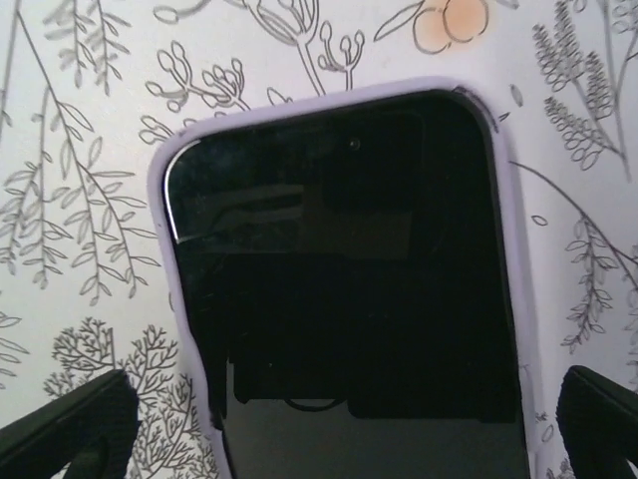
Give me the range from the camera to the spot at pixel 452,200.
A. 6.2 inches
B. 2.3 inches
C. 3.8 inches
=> C.
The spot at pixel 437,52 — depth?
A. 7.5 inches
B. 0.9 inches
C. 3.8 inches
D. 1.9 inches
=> C.
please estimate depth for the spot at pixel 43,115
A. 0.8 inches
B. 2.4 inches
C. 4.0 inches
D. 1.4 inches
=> C.
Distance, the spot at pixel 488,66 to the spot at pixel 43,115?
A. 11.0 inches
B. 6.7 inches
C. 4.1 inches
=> C.
